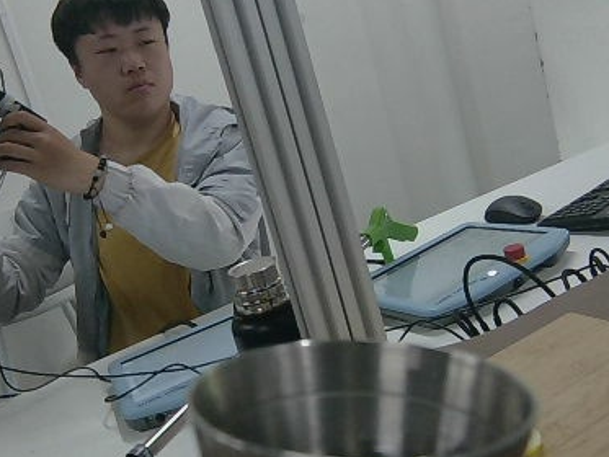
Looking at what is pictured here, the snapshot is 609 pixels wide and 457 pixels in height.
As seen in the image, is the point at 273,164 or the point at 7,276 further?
the point at 7,276

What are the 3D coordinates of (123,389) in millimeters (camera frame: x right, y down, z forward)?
(-243, 216, 1011)

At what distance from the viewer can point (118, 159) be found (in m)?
1.402

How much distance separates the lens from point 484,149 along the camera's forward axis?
2713mm

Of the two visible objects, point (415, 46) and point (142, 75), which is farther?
point (415, 46)

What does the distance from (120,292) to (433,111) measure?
1553mm

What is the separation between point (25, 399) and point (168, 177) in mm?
462

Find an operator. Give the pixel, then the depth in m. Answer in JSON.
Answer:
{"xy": [111, 204], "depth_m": 1.135}

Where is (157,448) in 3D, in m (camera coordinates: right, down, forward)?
(-0.149, 0.222, 0.764)

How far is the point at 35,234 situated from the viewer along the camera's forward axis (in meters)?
1.474

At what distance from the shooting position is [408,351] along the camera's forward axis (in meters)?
0.121

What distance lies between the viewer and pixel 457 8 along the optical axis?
2.564m

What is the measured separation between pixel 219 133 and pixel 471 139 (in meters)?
1.550

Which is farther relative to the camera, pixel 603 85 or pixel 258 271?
pixel 603 85

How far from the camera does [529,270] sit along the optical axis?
1.048 meters

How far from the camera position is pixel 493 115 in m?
2.614

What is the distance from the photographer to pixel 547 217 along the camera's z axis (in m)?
1.262

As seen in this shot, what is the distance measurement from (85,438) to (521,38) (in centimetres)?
193.8
